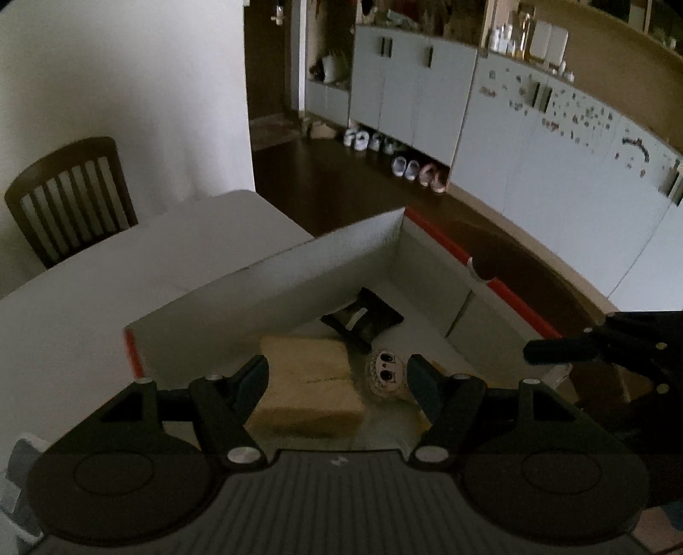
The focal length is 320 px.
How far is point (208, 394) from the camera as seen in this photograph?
88mm

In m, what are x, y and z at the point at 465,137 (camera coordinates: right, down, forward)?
(0.741, -0.872, 1.616)

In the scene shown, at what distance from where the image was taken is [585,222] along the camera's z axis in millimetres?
1263

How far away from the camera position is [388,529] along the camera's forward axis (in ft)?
0.133

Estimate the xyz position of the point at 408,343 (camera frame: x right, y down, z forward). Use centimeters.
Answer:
(7.3, 5.9, 32.5)

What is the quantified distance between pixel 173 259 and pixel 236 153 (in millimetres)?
917

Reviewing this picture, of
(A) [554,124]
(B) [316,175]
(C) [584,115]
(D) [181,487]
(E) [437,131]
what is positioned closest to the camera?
(D) [181,487]

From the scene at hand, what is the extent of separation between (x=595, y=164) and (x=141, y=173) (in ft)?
6.403

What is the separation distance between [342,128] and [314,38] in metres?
0.923

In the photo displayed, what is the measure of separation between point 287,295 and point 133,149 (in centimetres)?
98.3

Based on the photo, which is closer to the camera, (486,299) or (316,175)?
(486,299)

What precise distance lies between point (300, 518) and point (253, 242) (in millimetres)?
407

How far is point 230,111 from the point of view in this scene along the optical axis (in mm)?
1003

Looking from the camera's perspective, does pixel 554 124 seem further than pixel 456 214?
No

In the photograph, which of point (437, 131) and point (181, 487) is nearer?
point (181, 487)

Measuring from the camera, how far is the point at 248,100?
2.401m

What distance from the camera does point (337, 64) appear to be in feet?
7.213

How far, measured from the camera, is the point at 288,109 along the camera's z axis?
2689 mm

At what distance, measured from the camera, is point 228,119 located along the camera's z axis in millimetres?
1019

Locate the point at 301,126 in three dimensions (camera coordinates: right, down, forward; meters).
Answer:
(-0.320, -1.367, 2.478)

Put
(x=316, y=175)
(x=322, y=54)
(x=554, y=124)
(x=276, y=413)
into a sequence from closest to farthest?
(x=276, y=413) → (x=554, y=124) → (x=316, y=175) → (x=322, y=54)

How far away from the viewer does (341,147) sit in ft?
7.609

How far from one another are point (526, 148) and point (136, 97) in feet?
5.735
